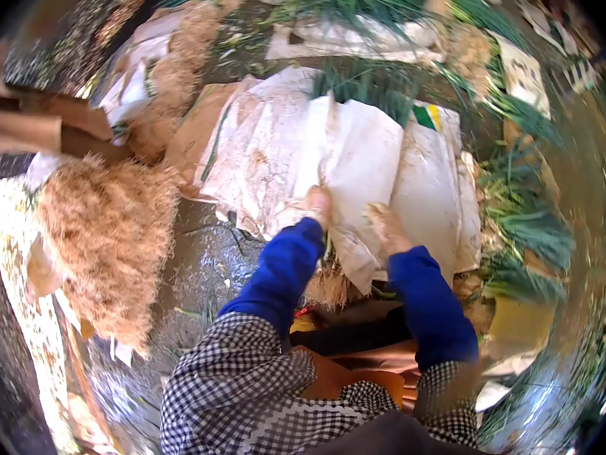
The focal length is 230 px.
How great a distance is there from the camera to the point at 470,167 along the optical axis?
1.927 feet

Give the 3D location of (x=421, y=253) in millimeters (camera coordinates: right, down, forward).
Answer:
(227, 49, 400)

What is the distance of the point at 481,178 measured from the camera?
2.030 feet

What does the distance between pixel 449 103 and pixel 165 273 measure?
1.49m

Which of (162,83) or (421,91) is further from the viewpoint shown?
(162,83)

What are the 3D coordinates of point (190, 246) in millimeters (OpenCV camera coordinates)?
(-476, 80, 900)

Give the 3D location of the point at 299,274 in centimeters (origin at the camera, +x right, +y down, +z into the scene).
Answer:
(-0.7, 8.6, 42.5)

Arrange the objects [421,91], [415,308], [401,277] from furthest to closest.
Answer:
[421,91] → [401,277] → [415,308]

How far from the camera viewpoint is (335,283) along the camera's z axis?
1.960ft

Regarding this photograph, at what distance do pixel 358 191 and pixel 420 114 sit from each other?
501 millimetres

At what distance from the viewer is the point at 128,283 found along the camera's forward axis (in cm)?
68.1

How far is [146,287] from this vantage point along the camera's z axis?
2.781 feet

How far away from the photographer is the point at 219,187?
2.818 feet

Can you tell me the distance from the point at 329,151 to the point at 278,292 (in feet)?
1.32

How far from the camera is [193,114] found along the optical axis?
3.031ft

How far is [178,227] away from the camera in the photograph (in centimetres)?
91.0

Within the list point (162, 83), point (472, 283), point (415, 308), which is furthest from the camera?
point (162, 83)

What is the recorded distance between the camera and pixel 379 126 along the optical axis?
648 mm

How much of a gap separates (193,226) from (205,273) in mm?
204

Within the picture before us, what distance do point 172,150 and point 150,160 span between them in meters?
0.12

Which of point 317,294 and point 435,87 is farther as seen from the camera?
point 435,87

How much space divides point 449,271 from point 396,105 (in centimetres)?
58.0

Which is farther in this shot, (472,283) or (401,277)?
(472,283)
